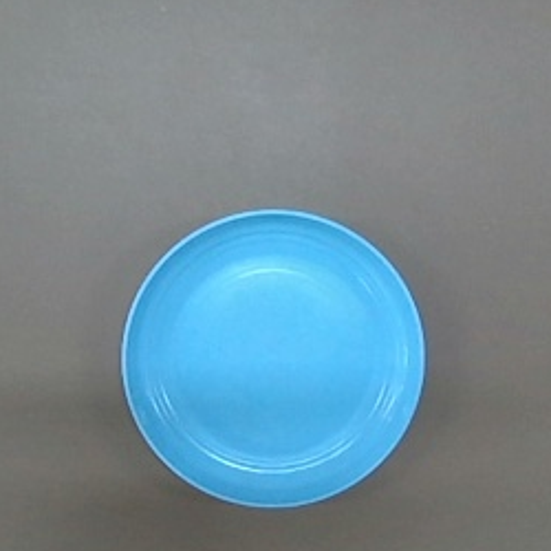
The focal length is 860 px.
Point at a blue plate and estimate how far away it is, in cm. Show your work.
Position in the image: (272, 336)
Edges: (122, 359), (424, 359)
Size in pixels = 424 - 122 = 302 px
Real size ≈ 19.8 cm
Distance from the camera = focal length * real size / size in pixels = 860 * 19.8 / 302 = 56.4 cm
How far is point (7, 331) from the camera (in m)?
0.57
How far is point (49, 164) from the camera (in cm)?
56.5
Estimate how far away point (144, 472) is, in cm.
58.9
